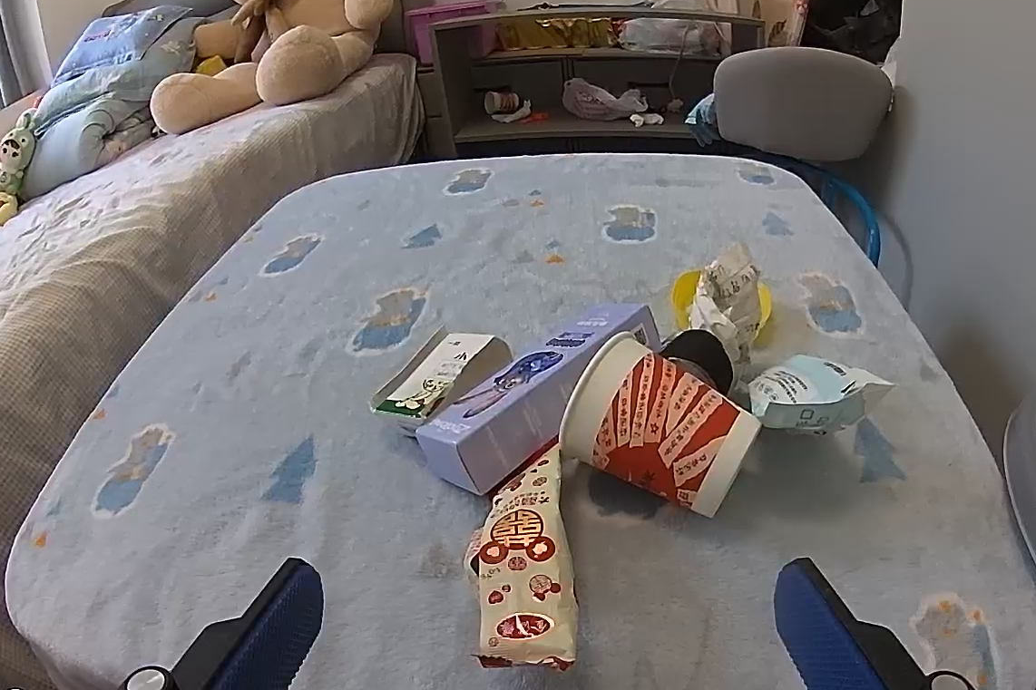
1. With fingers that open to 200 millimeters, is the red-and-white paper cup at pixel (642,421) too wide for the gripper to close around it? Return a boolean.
False
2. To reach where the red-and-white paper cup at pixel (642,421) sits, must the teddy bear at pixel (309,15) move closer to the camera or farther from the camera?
closer
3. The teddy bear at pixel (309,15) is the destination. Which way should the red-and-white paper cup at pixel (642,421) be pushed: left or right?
left
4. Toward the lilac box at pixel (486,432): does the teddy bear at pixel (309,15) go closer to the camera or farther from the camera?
closer
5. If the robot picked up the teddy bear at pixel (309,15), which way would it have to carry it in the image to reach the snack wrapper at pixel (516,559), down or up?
down
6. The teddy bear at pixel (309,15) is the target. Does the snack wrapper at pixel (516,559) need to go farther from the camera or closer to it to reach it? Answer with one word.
farther
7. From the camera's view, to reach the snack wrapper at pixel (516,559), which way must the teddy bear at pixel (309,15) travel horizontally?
right
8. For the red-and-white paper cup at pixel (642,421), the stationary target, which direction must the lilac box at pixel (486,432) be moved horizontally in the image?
right
